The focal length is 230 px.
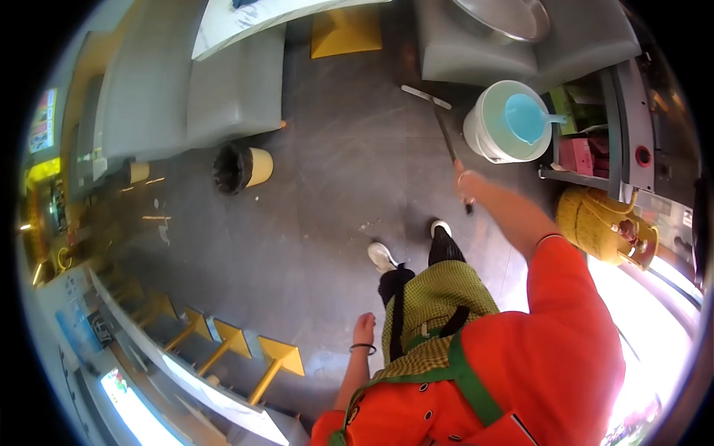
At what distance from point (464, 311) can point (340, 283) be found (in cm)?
95.7

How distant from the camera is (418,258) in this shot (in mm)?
1161

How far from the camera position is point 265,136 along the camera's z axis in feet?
3.667

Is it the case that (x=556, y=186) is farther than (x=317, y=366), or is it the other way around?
(x=317, y=366)

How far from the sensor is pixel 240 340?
1.587 metres

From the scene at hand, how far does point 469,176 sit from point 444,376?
1.219ft

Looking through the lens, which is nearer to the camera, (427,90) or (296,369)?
(427,90)

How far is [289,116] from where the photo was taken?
3.528 feet

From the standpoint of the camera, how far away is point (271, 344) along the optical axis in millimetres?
1539

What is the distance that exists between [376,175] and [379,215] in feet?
0.659

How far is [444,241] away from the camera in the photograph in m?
0.870

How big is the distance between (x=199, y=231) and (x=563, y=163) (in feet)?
7.716

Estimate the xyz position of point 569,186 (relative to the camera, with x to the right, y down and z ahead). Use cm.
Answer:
(101.6, -21.9, 76.7)

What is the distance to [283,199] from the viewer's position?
1249mm

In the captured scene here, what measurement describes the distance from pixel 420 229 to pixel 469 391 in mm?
994

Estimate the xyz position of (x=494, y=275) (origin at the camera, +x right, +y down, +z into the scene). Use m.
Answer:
(0.720, 0.250, 1.094)

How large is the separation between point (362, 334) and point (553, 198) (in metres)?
1.135

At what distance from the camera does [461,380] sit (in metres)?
0.177

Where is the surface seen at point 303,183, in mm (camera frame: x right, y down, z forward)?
(-327, -258, 1190)

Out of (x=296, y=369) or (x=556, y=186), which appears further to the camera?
(x=296, y=369)

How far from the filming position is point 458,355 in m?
0.213
